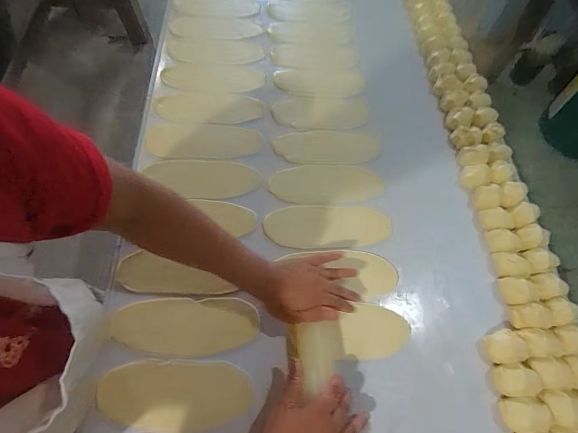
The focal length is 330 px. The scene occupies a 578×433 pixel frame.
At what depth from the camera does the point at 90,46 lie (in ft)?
6.824

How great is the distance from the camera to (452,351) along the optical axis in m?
0.549

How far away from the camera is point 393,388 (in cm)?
52.9

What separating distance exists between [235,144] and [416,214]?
397 mm

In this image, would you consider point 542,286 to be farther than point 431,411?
Yes

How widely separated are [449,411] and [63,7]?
267.7cm

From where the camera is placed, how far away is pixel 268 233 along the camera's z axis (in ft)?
2.006

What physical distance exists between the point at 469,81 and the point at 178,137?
0.694 metres

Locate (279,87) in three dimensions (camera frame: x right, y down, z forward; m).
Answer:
(-0.022, -0.303, 0.782)

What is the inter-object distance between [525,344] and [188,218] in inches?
21.79

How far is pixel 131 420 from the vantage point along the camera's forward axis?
1.515 ft

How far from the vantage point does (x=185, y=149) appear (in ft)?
2.271

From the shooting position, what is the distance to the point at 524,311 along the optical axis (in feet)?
1.819

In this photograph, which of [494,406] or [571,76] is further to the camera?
[571,76]

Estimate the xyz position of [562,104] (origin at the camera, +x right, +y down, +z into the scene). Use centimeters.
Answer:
(150.8, -61.9, 183.2)

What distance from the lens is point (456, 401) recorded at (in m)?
0.520

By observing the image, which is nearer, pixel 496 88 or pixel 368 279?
pixel 368 279

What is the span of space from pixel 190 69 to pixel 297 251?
1.738ft

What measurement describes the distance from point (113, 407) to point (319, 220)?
0.432 m

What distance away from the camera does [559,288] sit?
0.577 meters

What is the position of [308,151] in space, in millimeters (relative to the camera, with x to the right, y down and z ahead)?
(42, -138, 704)

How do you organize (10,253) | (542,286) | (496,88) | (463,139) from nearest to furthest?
(10,253) < (542,286) < (463,139) < (496,88)

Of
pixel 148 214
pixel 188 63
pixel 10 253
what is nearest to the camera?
pixel 10 253
